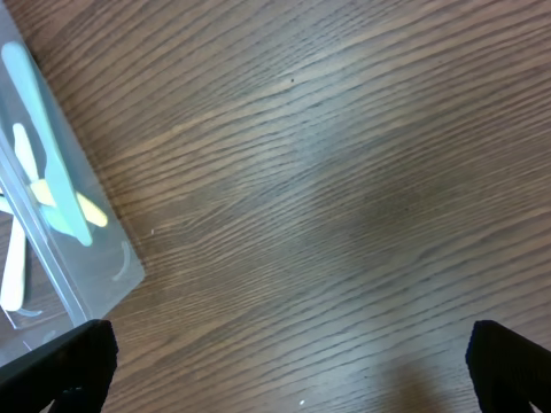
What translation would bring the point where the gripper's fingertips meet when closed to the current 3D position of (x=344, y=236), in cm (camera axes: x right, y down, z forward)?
(5.2, -1.1, 19.7)

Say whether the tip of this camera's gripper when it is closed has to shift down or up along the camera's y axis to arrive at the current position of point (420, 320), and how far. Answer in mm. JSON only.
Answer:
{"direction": "down", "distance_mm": 57}

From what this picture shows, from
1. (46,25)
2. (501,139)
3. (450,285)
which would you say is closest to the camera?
(501,139)

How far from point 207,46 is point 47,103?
14.2 centimetres

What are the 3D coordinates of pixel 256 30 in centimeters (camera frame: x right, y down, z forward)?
(-1.4, -13.0, 27.4)

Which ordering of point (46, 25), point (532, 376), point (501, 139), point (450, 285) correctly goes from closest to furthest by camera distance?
point (532, 376), point (501, 139), point (450, 285), point (46, 25)

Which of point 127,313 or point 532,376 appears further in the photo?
point 127,313

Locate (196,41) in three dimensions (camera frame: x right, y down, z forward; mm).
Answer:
(-60, -126, 284)

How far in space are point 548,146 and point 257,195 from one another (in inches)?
8.36

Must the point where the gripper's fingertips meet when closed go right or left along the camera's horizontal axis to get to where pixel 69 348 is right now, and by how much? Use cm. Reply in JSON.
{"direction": "left", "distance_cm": 4.6}

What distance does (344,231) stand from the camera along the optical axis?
29.1 centimetres

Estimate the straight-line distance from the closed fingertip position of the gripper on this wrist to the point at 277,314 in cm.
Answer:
22.9

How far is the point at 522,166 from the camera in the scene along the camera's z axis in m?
0.26

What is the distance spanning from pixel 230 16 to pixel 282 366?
28.8 cm

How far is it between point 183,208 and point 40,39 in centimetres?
18.0

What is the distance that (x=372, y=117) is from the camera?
0.888 ft

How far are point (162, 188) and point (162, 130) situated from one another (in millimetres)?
48

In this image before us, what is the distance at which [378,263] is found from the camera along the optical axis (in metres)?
0.29

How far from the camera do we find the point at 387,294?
0.29 m

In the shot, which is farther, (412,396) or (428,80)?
(412,396)

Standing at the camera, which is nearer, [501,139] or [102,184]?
[501,139]

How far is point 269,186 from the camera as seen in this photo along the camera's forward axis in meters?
0.29

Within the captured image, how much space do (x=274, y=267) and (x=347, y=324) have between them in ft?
0.25

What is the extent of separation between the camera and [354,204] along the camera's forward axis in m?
0.29

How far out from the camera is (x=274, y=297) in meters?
0.31

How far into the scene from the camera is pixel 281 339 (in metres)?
0.32

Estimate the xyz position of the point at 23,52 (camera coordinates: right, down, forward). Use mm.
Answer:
(-201, -124, 300)
